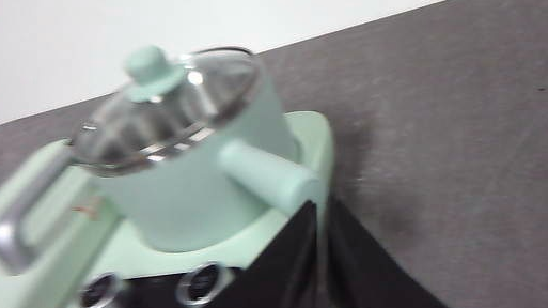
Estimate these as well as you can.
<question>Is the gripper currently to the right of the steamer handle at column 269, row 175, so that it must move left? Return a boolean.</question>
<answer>True</answer>
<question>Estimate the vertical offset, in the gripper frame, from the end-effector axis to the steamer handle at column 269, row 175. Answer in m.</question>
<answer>Down: 0.08 meters.</answer>
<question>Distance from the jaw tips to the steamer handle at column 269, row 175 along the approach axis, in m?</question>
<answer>About 0.15 meters.</answer>
